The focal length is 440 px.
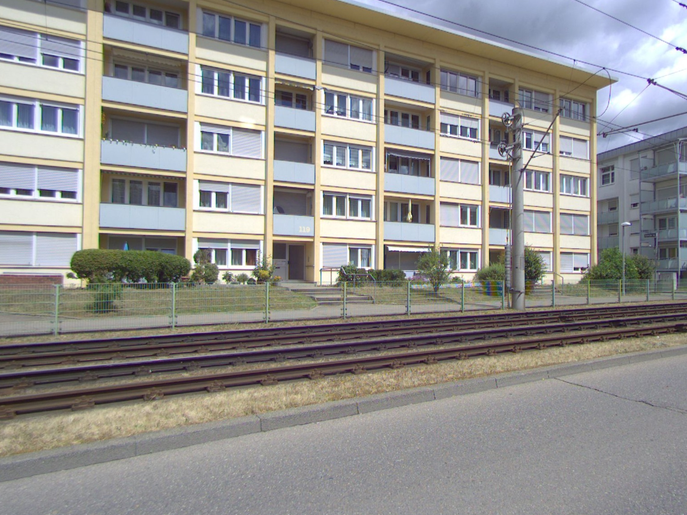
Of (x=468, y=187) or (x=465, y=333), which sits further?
(x=468, y=187)

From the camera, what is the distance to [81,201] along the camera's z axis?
18.7 meters

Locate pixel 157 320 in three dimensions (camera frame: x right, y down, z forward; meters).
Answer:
(-4.94, 1.62, 11.87)

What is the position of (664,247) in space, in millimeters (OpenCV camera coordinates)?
(30653, -912, 41763)

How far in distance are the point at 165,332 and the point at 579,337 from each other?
9.67 meters

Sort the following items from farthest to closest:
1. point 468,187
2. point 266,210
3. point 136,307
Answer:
point 468,187
point 266,210
point 136,307

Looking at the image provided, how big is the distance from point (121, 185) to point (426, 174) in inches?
632

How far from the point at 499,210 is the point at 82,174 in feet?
78.7

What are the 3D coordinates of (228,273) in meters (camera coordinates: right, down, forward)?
(-5.23, 0.69, 20.22)

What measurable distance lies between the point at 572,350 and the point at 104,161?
1911 cm

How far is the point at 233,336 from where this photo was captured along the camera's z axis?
922cm

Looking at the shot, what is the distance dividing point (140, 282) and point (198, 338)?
9231mm

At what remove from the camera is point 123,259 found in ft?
56.9

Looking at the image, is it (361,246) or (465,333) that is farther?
(361,246)

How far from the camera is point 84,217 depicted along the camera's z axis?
18.8 m

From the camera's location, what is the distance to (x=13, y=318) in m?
11.9

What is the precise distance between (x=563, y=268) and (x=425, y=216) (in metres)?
11.3

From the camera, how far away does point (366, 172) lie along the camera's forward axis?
963 inches

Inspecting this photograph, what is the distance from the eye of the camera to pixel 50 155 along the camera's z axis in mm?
18558

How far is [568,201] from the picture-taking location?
31.0 metres

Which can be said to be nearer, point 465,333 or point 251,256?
point 465,333

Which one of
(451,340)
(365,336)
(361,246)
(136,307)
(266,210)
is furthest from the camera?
(361,246)

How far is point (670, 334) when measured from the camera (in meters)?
9.91
